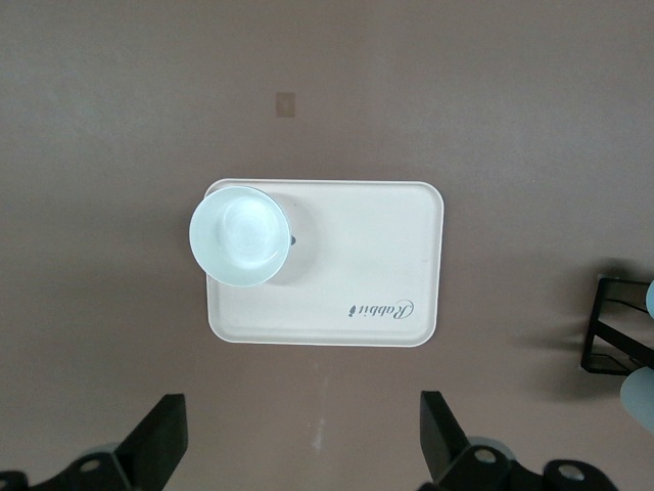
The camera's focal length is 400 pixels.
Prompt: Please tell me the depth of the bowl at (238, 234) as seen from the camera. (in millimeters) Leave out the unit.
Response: 503

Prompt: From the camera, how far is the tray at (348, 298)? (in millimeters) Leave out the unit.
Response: 533

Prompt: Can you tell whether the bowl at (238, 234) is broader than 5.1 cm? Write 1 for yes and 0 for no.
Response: 1

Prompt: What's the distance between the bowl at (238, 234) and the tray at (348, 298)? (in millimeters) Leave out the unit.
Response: 167

